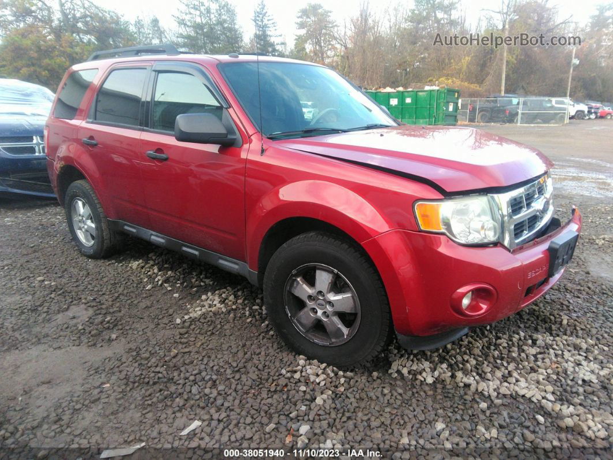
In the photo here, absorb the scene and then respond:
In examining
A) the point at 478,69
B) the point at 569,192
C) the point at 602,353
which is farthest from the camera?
the point at 478,69

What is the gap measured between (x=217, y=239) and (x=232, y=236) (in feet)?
0.59

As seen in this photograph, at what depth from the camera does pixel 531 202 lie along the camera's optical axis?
2400 millimetres

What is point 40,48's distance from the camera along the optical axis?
84.8 feet

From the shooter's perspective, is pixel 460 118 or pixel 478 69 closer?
pixel 460 118

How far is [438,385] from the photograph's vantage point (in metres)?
2.40

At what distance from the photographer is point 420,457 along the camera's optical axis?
1.95 meters

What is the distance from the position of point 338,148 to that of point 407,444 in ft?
5.08

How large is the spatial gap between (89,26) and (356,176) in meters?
32.6

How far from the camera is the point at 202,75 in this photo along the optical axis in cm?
303

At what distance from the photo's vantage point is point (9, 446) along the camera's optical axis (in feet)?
6.66

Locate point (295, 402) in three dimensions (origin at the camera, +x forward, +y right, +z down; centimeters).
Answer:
(230, -6, 91)

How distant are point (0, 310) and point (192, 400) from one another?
202 centimetres

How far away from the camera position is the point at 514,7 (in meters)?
41.6

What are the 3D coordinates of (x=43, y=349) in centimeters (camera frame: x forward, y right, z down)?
(282, -171, 77)

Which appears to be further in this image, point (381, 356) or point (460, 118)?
point (460, 118)

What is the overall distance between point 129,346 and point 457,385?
2.03m

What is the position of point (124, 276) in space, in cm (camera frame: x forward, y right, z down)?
(395, -165, 42)

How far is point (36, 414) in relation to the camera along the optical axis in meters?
2.23

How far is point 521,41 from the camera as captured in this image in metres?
42.0

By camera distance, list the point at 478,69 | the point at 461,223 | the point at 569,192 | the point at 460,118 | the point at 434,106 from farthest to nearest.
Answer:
the point at 478,69 > the point at 460,118 > the point at 434,106 > the point at 569,192 > the point at 461,223

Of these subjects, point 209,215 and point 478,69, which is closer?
point 209,215

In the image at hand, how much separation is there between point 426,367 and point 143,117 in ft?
9.06
